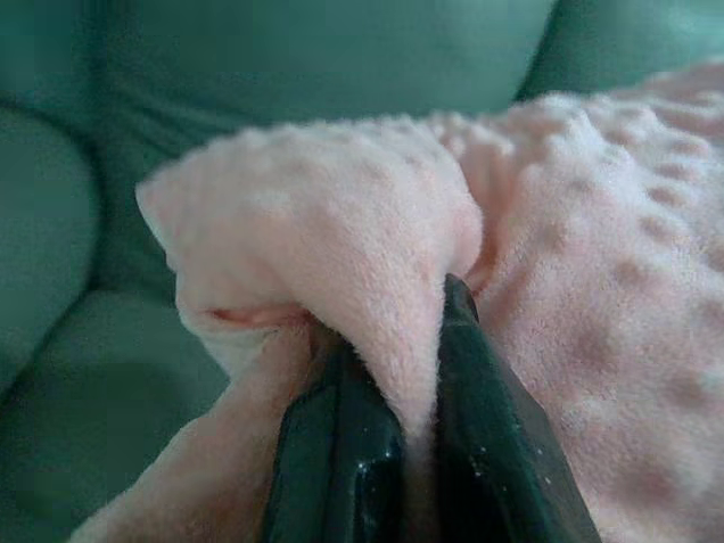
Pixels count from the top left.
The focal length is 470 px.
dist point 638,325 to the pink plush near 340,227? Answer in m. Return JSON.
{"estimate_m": 0.057}

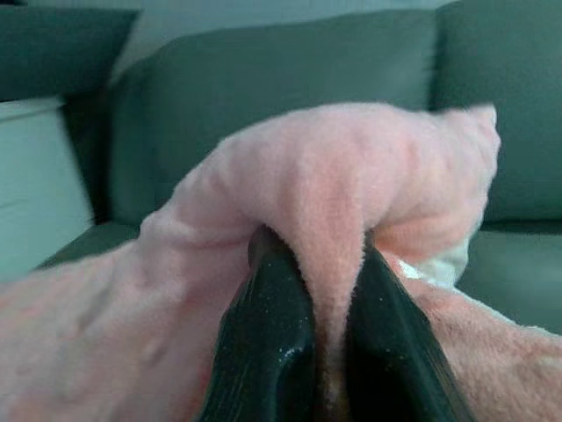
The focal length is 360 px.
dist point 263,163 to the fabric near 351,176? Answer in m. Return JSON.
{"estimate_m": 0.023}

